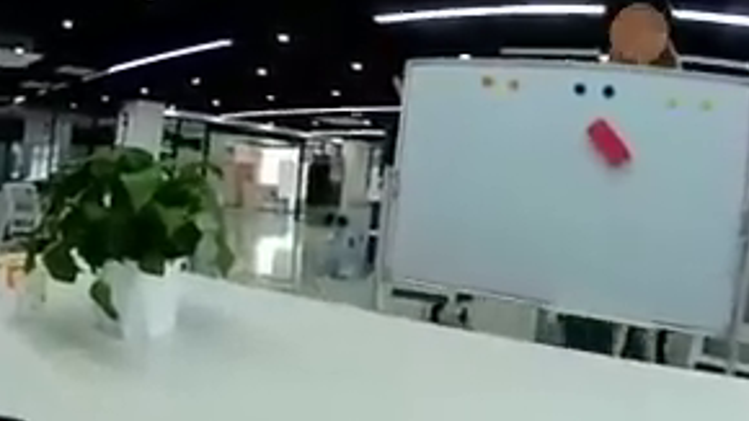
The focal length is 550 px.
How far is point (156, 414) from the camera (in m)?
0.541
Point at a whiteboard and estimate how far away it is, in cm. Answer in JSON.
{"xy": [510, 207], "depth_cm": 132.2}
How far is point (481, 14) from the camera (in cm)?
400.1
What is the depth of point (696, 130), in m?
1.113
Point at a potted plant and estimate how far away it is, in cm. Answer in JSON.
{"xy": [130, 215], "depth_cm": 68.3}
